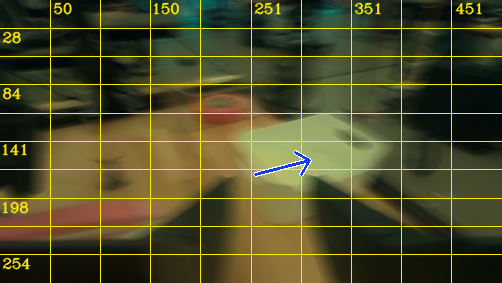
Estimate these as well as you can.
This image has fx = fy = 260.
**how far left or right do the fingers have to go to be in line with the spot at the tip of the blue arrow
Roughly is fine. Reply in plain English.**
100 millimetres right to line up with the spot at the tip of the blue arrow.

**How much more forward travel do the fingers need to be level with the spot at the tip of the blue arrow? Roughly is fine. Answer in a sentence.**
I'd say 335 millimetres.

